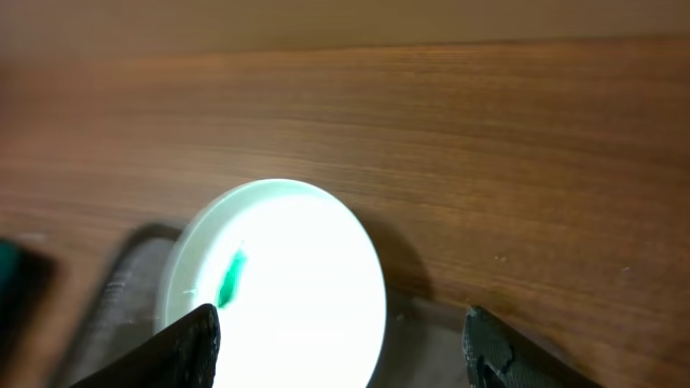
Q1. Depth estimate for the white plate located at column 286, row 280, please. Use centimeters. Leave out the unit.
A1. 27.5

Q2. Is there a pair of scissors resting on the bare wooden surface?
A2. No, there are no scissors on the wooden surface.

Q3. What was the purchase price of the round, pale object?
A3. Cannot be determined from the photo.

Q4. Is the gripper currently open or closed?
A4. The gripper is open.

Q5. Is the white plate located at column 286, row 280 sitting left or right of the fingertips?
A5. left

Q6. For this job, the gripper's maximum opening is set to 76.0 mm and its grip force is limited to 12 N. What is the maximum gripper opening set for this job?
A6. The maximum gripper opening is set to 76.0 mm.

